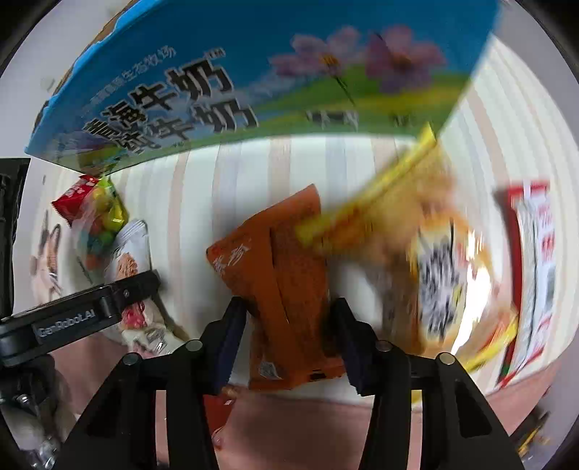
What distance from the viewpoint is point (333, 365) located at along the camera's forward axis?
103 mm

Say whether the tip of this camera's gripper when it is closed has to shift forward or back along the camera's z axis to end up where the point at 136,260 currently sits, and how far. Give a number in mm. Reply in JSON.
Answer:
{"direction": "forward", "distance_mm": 29}

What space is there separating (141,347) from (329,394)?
15.1 centimetres

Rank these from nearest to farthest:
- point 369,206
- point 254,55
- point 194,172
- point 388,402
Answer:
point 388,402, point 254,55, point 369,206, point 194,172

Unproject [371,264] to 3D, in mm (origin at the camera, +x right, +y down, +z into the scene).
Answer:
(46, 12, 118)

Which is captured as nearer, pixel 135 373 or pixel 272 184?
pixel 135 373

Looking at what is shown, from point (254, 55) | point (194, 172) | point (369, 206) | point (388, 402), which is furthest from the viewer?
point (194, 172)

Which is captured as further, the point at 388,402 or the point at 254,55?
the point at 254,55

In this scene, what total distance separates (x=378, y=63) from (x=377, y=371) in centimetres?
11.7

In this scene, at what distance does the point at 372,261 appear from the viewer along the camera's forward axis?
4.57 inches

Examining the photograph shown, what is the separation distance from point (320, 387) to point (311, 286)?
3.12 inches

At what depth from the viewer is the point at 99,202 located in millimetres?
163

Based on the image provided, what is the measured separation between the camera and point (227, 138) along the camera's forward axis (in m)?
0.141

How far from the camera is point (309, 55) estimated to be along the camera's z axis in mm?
65

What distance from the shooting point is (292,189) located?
0.436 feet

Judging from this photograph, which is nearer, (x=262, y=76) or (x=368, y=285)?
(x=262, y=76)

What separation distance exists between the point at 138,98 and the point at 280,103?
0.081 m

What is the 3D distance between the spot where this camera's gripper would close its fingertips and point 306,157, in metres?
0.091

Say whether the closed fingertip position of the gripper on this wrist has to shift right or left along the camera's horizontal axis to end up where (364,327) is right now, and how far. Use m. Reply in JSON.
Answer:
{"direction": "right", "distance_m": 0.032}

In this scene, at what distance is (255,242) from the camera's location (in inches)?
4.65

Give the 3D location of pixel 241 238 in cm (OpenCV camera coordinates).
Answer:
(-2.6, -0.3, 12.2)

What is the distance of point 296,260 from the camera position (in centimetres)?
11.2

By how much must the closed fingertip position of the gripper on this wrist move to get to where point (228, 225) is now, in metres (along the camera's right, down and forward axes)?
(-0.041, -0.049, 0.014)

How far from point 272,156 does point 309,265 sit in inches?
3.00

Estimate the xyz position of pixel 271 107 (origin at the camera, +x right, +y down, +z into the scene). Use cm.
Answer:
(-0.9, -7.5, 10.6)

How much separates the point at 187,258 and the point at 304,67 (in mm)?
142

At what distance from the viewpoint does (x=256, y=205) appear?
14.0cm
